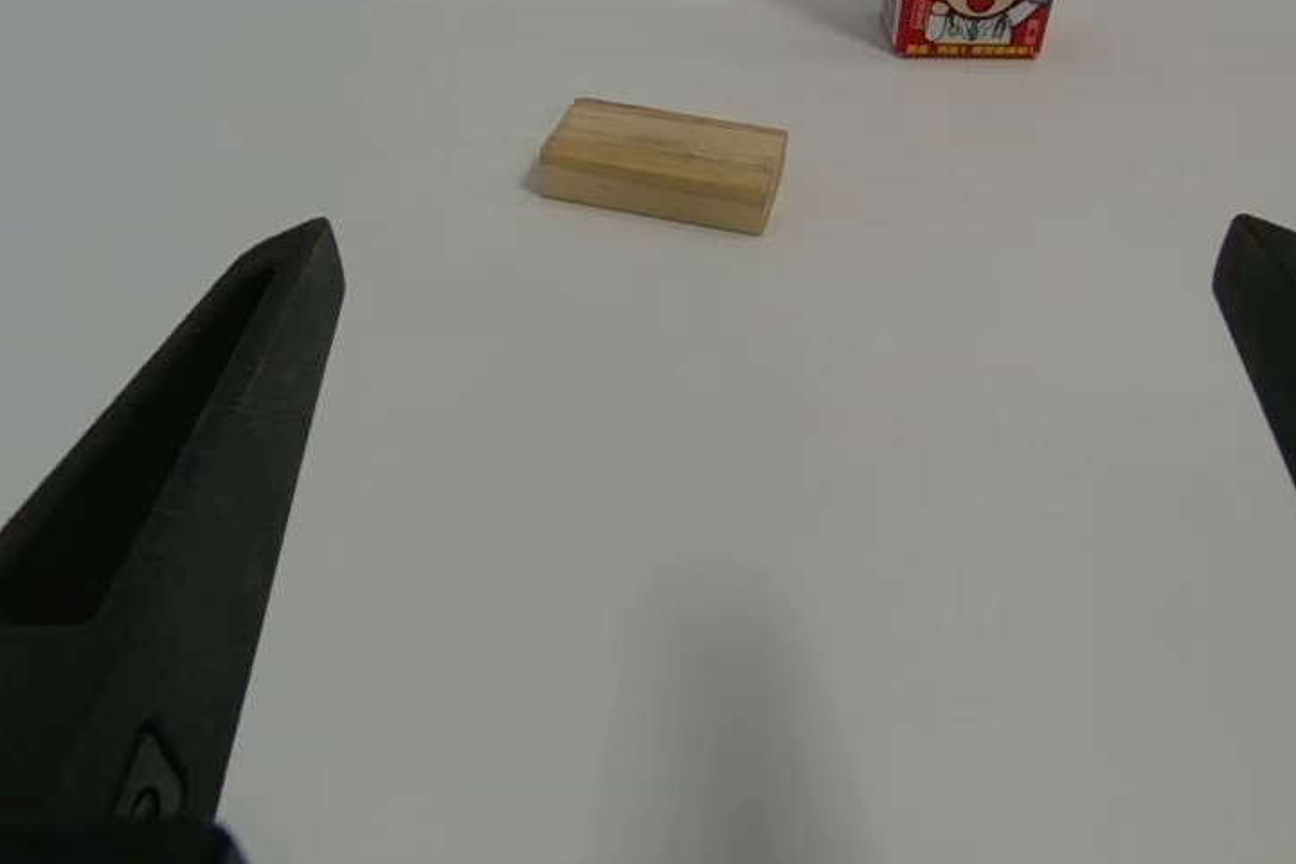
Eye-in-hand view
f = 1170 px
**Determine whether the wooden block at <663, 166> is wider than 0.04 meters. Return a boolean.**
False

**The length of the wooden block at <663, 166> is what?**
Estimated 0.063 meters.

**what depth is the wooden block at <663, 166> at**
About 0.300 meters from the camera.

